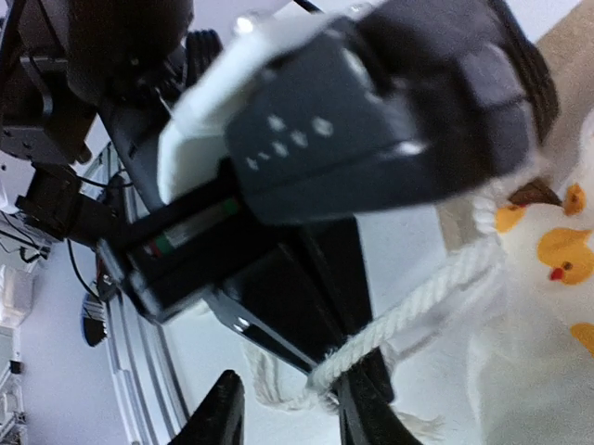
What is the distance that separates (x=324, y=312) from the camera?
0.094m

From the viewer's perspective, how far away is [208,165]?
0.277ft

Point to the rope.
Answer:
[422, 300]

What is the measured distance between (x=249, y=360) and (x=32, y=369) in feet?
1.810

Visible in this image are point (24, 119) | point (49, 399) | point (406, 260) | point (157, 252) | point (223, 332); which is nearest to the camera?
point (157, 252)

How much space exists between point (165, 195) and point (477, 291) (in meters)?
0.181

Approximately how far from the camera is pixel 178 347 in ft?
0.911

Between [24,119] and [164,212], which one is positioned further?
[24,119]

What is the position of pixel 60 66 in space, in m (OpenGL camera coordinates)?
(-0.099, 0.068, -0.101)

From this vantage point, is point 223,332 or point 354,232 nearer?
point 354,232

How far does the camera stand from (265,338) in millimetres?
121

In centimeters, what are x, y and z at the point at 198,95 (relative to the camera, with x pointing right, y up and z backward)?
(-1.6, 2.2, -4.9)

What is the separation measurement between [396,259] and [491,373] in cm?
9.9

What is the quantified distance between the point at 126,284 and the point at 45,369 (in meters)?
0.558

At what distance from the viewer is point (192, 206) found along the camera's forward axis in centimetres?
8.8

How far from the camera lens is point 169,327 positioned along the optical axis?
0.293 m

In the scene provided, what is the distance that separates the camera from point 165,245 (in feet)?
0.274

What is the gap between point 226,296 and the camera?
3.34 inches
